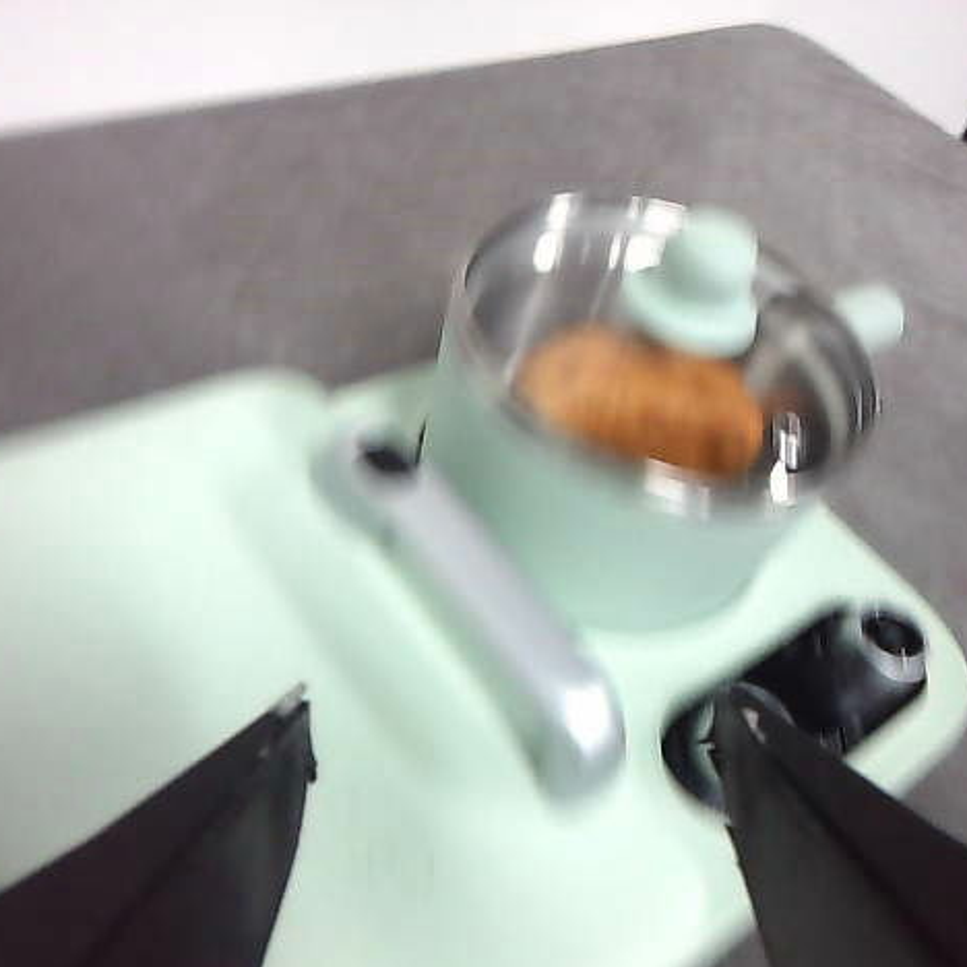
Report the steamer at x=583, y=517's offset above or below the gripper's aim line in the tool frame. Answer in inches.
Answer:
Down 1.6 inches
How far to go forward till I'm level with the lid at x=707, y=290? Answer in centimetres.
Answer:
20.9 centimetres
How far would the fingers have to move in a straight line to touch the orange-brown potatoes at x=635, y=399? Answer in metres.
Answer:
0.210 metres
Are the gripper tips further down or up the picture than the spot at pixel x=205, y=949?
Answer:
Up
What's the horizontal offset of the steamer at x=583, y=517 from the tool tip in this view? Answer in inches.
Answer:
Right 0.8 inches
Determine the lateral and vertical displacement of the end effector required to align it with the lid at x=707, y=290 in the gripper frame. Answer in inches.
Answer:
Right 2.4 inches, then up 1.0 inches
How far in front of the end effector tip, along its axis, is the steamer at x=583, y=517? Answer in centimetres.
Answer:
17.3 centimetres
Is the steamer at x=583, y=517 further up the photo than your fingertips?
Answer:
Yes
